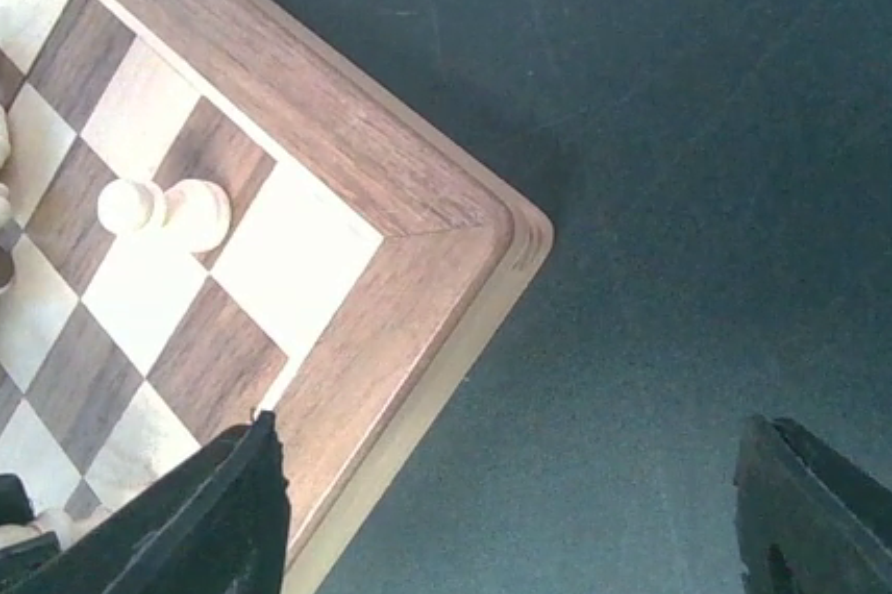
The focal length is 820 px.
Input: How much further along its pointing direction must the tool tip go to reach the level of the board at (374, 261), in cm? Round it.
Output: 7 cm in the pointing direction.
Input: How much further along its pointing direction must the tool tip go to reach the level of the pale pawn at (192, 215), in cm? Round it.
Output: 8 cm in the pointing direction.
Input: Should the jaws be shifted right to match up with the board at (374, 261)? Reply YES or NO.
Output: NO.
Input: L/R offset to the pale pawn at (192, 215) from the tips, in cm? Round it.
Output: Around 7 cm left.
